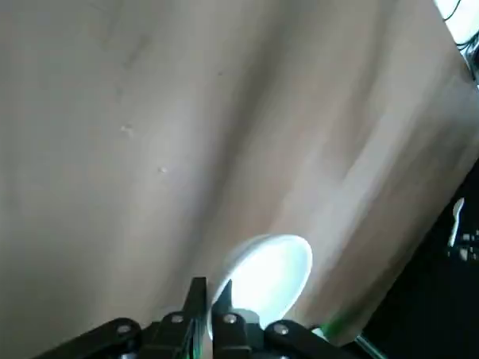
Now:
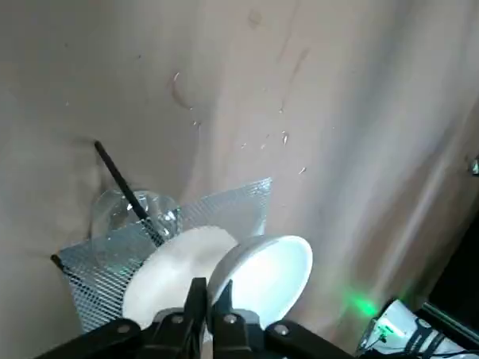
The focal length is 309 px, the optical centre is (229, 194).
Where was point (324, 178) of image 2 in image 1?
[189, 183]
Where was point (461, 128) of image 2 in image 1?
[380, 161]
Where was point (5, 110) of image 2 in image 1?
out of view
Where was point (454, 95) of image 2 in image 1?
[367, 125]
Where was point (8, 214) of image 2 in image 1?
out of view
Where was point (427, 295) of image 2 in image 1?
[360, 329]
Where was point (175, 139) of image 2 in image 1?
out of view
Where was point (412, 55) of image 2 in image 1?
[301, 71]
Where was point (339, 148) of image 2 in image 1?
[207, 154]
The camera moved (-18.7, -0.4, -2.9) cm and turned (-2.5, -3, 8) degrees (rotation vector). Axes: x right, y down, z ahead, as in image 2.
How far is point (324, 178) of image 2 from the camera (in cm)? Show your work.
Match in image 1: (189, 183)
Lens distortion: small
Corrected for the turn = (189, 183) rotated by (2.5, 3, -8) degrees = (203, 174)
Parallax in x = 203 - 324 = -121 px
Pixels from centre = 203 - 229 = -26 px
Depth = (focal length × move right - pixels from centre × move ahead) / parallax = (309 × (-18.7) - (-26) × (-2.9)) / (-121) = (-5778.3 - 75.4) / (-121) = -5853.7 / (-121) = 48.4 cm
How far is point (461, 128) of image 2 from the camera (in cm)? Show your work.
Match in image 1: (380, 161)
Lens distortion: small
Corrected for the turn = (380, 161) rotated by (2.5, 3, -8) degrees = (394, 124)
Parallax in x = 394 - 461 = -67 px
Pixels from centre = 394 - 229 = 165 px
Depth = (focal length × move right - pixels from centre × move ahead) / parallax = (309 × (-18.7) - 165 × (-2.9)) / (-67) = (-5778.3 - (-478.5)) / (-67) = -5299.8 / (-67) = 79.1 cm
